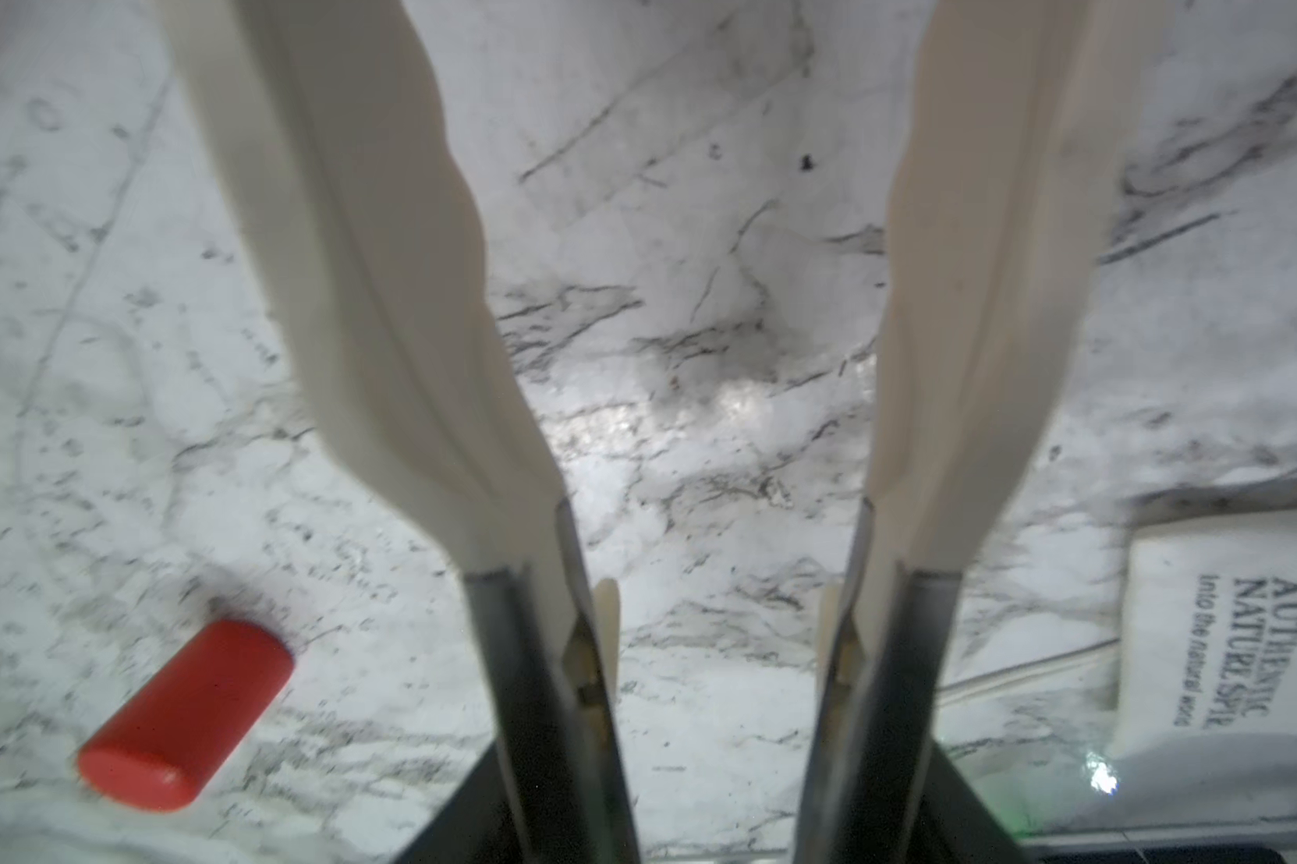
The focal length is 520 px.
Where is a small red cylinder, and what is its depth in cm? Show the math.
Position in the image: (169, 738)
Endpoints: (150, 679), (227, 755)
Apparent size = sqrt((227 - 150)^2 + (755 - 679)^2) = 108 px
Physical size ≈ 2.9 cm
Distance = focal length * physical size / apparent size = 520 * 2.9 / 108 = 14.0 cm
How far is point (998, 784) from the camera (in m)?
0.17
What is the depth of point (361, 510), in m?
0.14
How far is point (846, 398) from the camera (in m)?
0.12
